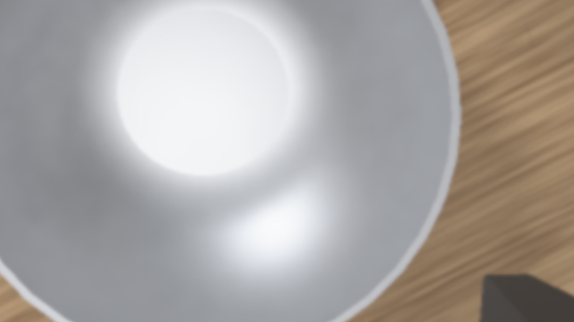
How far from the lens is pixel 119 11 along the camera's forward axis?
0.279 metres

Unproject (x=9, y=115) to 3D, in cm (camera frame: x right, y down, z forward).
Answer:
(-10.2, -1.6, 26.4)

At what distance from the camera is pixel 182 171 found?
1.004 ft

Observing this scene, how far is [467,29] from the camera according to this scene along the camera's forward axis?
30.4cm

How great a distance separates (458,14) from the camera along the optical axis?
30.2 centimetres

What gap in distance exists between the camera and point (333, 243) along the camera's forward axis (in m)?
0.294

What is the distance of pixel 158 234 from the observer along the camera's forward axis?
30.2 centimetres

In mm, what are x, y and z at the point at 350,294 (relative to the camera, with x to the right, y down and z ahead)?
(22, 48, 277)

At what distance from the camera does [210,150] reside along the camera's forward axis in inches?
11.98

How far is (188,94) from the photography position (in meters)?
0.295

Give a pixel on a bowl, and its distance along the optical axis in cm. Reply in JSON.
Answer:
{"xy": [201, 115], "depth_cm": 29.9}
